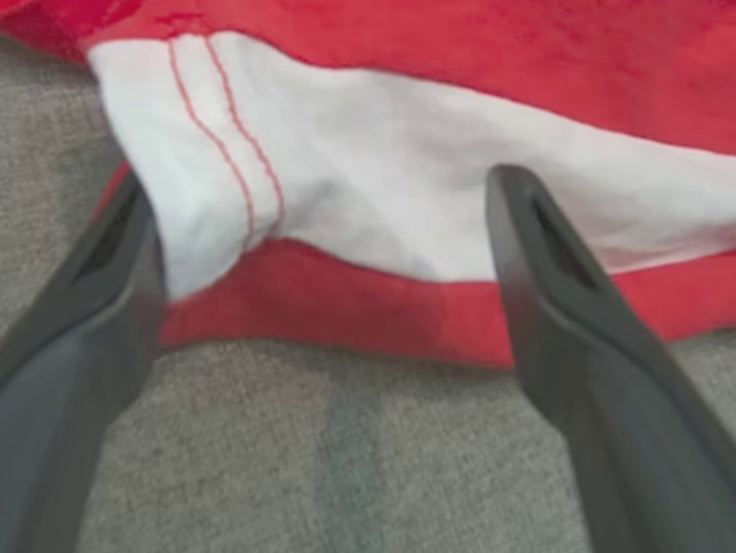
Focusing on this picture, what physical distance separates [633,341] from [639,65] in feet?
0.255

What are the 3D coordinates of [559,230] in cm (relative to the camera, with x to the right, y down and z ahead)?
(2.2, -0.6, 9.2)

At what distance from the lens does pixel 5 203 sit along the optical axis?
0.116m

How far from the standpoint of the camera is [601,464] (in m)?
0.075

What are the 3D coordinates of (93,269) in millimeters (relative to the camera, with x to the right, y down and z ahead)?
(-30, -1, 84)

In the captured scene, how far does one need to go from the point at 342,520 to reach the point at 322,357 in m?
0.025

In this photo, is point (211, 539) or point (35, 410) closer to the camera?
point (35, 410)

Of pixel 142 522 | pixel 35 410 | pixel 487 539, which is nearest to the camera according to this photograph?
pixel 35 410

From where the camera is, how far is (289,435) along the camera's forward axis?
128 mm

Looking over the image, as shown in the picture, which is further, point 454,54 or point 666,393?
point 454,54

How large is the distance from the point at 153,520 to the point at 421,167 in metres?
0.067

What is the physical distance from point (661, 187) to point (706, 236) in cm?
2.0

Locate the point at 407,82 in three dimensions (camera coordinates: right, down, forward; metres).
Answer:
(0.006, -0.031, 0.121)

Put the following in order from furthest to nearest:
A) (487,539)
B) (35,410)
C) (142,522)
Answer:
(487,539), (142,522), (35,410)

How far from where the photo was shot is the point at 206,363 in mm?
124

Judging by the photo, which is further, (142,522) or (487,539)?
(487,539)

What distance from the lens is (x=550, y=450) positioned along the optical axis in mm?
152

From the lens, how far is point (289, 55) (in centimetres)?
11.1

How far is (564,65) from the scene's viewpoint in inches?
5.29

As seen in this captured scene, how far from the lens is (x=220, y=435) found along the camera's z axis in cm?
12.3

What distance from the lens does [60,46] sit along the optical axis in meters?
0.124

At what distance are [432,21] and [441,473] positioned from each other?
77 mm
